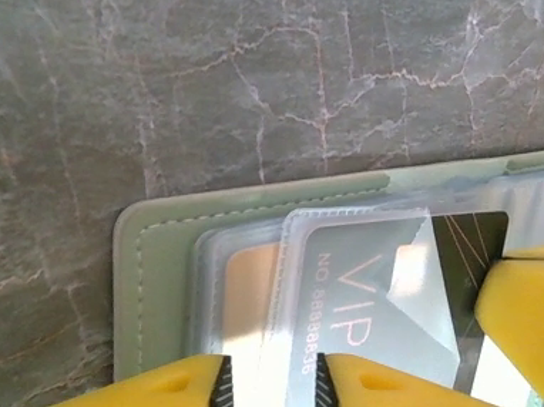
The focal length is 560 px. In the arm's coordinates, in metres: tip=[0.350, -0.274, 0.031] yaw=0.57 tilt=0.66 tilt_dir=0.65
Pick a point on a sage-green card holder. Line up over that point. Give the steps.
Sage-green card holder: pixel (157, 231)
Going straight down, the gripper lands at: (231, 339)
Gap right in the picture ≈ -0.011 m
Gap up in the picture ≈ 0.026 m
Picture right, in the arm's axes = (cos(yaw), sin(yaw)) = (cos(0.57), sin(0.57)) = (0.842, 0.540)
Picture up, in the arm's axes = (-sin(yaw), cos(yaw)) = (-0.540, 0.842)
Move = gap right · picture right + gap up · picture up = -0.011 · (0.842, 0.540) + 0.026 · (-0.540, 0.842) = (-0.023, 0.016) m
Goal = tip + move = (0.350, -0.274) + (-0.023, 0.016) = (0.327, -0.258) m
Distance to move = √((-0.023)² + 0.016²) = 0.028 m
Lined up to begin with (within 0.02 m)? 0.028 ≥ 0.02, so no
